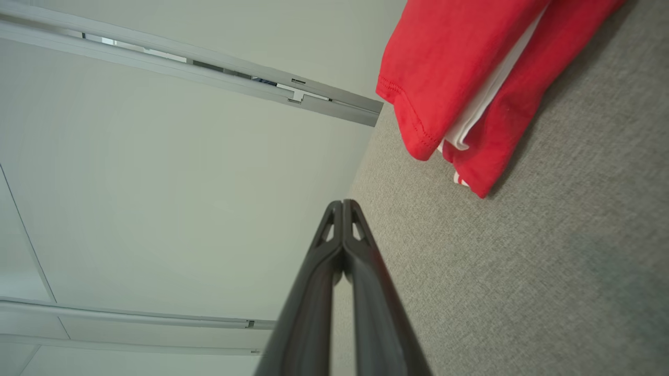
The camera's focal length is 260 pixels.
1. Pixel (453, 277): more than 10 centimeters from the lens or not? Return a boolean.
true
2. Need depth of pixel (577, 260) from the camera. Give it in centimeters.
roughly 11.3 centimeters
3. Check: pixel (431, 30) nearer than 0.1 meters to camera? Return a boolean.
false
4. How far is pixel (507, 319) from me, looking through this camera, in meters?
roughly 0.137 meters
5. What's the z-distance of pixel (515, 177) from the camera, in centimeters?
roughly 14.6 centimeters
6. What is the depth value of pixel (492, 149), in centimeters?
roughly 14.6 centimeters
